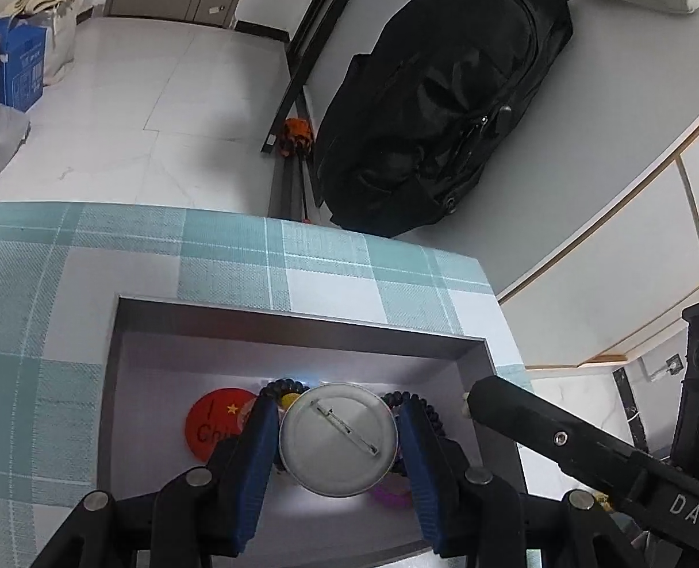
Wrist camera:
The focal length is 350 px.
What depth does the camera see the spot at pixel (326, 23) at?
707 mm.
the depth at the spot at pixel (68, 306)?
146 mm.
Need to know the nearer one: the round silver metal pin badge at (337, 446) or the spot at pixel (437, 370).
The round silver metal pin badge at (337, 446).
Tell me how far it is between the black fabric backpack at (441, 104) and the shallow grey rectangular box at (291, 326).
331 mm.
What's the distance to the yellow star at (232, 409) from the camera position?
152 mm.
